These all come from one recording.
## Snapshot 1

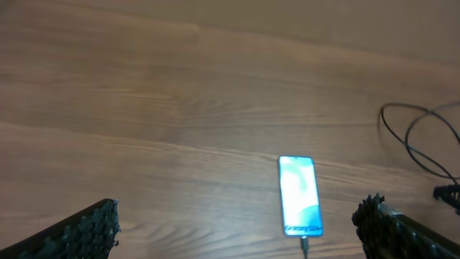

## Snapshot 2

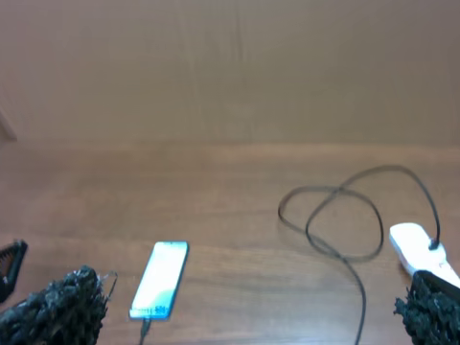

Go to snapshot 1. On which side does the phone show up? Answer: right
